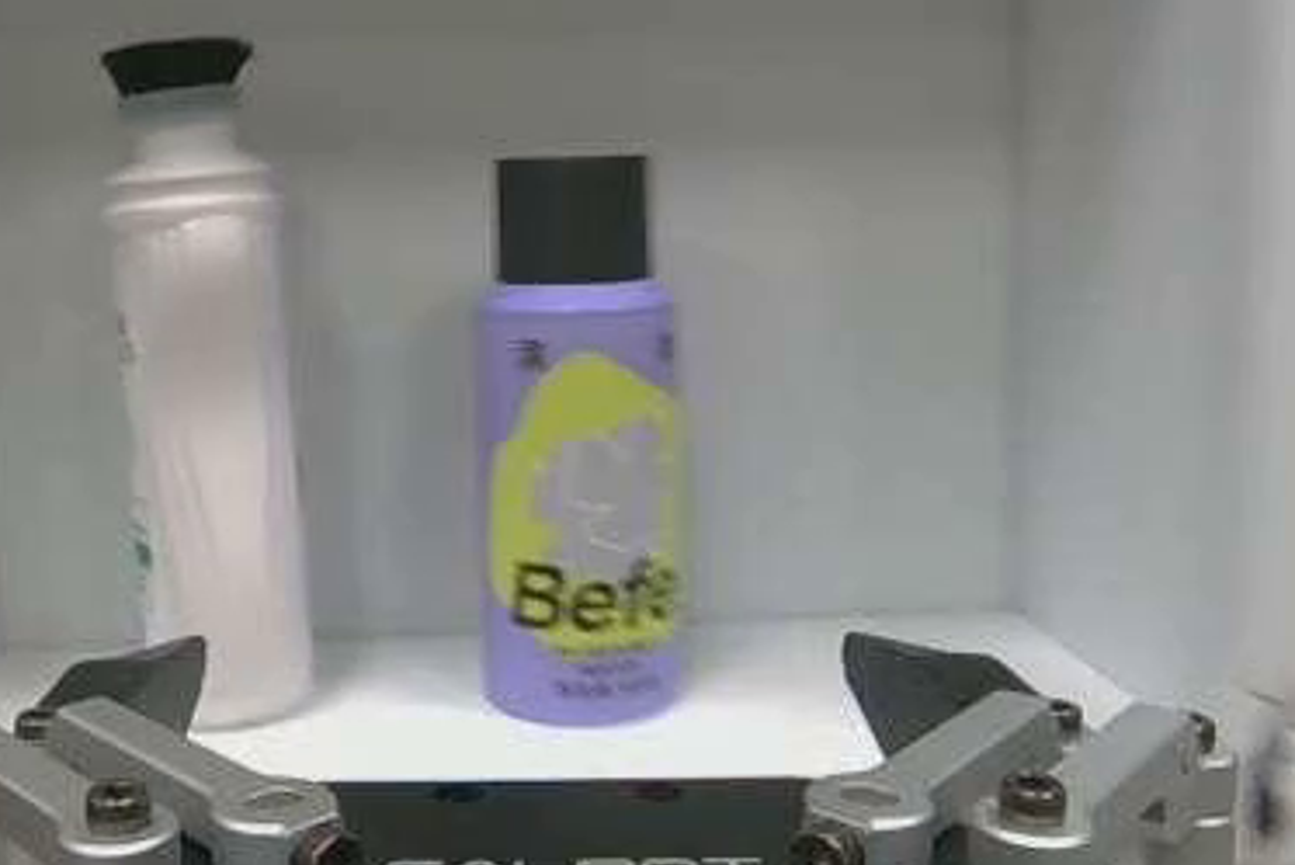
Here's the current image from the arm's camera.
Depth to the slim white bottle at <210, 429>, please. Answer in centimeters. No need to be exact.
Looks like 29cm.
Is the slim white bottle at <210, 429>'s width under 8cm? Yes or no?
yes
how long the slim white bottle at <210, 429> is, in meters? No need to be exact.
Maybe 0.15m.
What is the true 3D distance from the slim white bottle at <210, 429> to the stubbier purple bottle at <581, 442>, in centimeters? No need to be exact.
Looks like 8cm.
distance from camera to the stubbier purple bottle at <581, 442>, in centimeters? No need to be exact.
It's about 29cm away.
